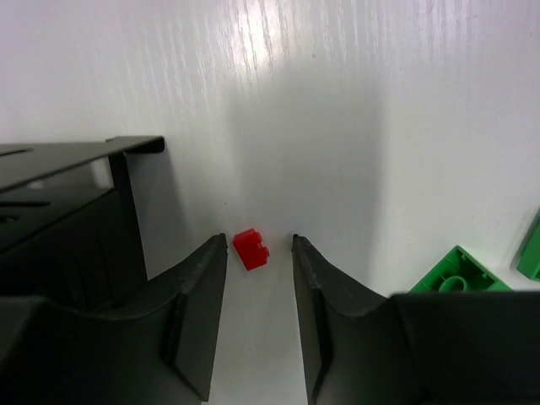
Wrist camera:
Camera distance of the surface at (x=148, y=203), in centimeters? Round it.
approximately 15 centimeters
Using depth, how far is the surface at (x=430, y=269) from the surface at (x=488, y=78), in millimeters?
approximately 84 millimeters
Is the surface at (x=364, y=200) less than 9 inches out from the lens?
yes
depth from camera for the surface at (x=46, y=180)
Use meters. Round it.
approximately 0.15 meters
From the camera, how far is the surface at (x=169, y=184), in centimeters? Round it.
approximately 14 centimeters
